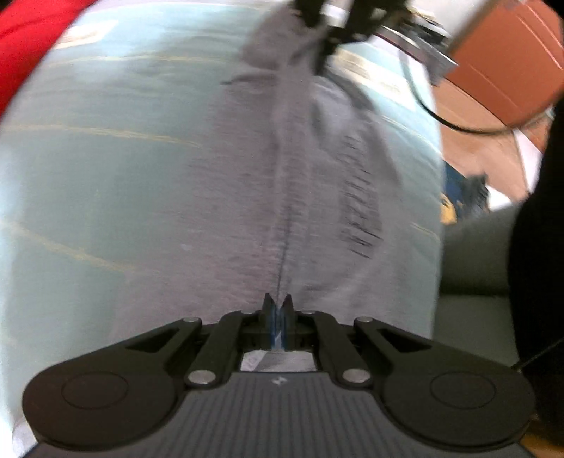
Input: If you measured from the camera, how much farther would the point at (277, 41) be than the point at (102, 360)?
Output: approx. 264 mm
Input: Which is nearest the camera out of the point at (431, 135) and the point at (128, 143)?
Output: the point at (128, 143)
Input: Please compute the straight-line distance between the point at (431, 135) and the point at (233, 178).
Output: approx. 334 mm
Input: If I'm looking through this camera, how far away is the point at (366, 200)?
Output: approx. 301 mm
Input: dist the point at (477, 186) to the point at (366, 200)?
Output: approx. 1035 mm
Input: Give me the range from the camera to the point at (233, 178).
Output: approx. 276 mm
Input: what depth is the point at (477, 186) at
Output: approx. 938 mm
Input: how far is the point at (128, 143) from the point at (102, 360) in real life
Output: approx. 297 mm
